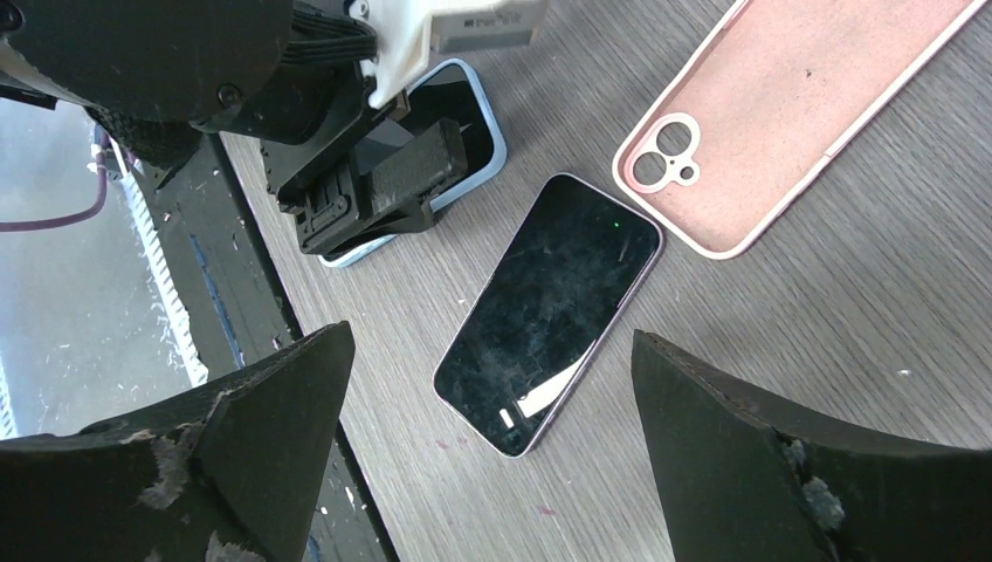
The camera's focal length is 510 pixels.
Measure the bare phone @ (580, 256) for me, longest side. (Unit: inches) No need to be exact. About 6 inches
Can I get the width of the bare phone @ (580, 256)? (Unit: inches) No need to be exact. About 3 inches
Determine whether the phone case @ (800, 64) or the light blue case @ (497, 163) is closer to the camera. The phone case
